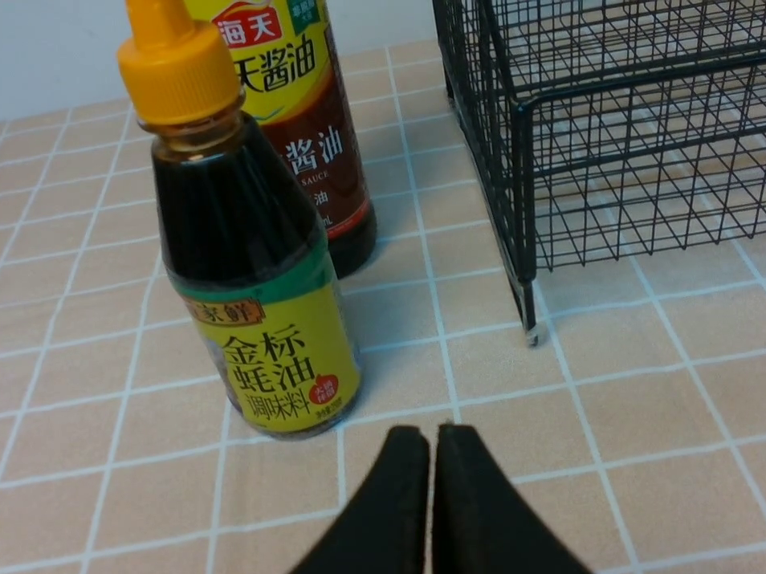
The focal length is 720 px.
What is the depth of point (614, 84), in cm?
23.6
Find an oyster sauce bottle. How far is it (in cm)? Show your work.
Position in the image: (253, 272)
Edge pixels: (160, 231), (307, 196)
Span in pixels = √((307 - 160)² + (231 - 196)²) = 151 px
Actual span ≈ 4.8 cm
Distance = focal length × actual span / span in pixels = 720 × 4.8 / 151 = 22.9 cm
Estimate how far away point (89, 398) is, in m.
0.327
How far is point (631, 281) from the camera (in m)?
0.343
